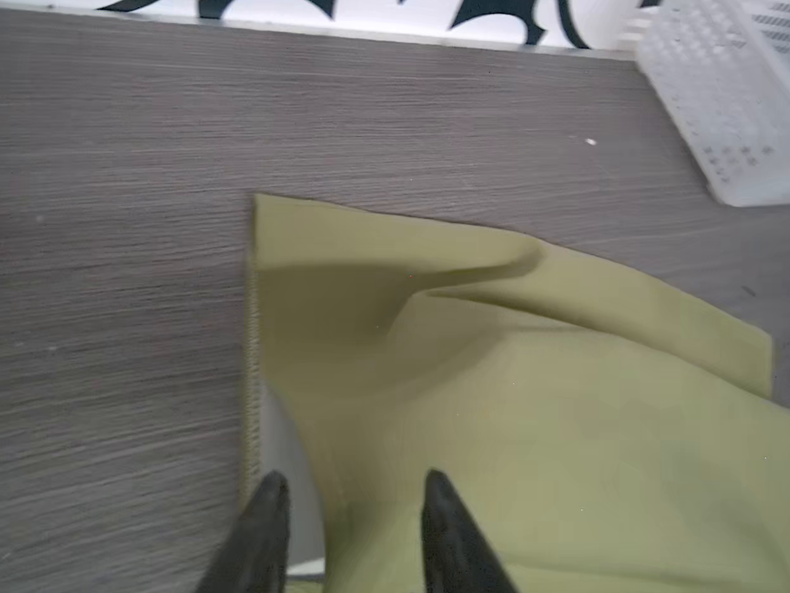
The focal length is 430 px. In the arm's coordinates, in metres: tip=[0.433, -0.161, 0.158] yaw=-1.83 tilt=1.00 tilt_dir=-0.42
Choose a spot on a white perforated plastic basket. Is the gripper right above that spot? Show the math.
White perforated plastic basket: pixel (785, 120)
Going straight down, the gripper lands at: (277, 510)
Error right in the image ≈ 0.370 m
Error up in the image ≈ 0.245 m
Image right, in the arm's axes = (cos(yaw), sin(yaw)) = (cos(-1.83), sin(-1.83)) = (-0.256, -0.967)
Image up, in the arm's axes = (-sin(yaw), cos(yaw)) = (0.967, -0.256)
Move = error right × image right + error up × image up = 0.370 × (-0.256, -0.967) + 0.245 × (0.967, -0.256) = (0.142, -0.421) m
Target = tip + move = (0.433, -0.161) + (0.142, -0.421) = (0.575, -0.582) m
Distance to move = √(0.142² + (-0.421)²) = 0.444 m
Lined up (within 0.02 m)? 0.444 ≥ 0.02, so no
